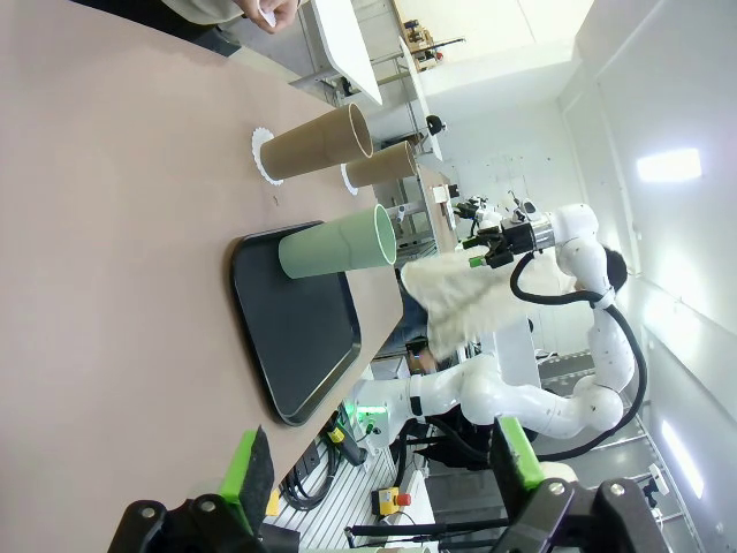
Of the surface at (39, 70) and the surface at (223, 74), is the latter farther from the camera?
yes
Tell me the distance between the camera and the surface at (166, 130). [centimetres] Digits only.
41.8
Length of the straight line joining the surface at (576, 339) and the surface at (166, 130), in centimetres? Digits only.
560.8
How far does the camera sit from the surface at (370, 394), in centimetres? Digits only.
108.4
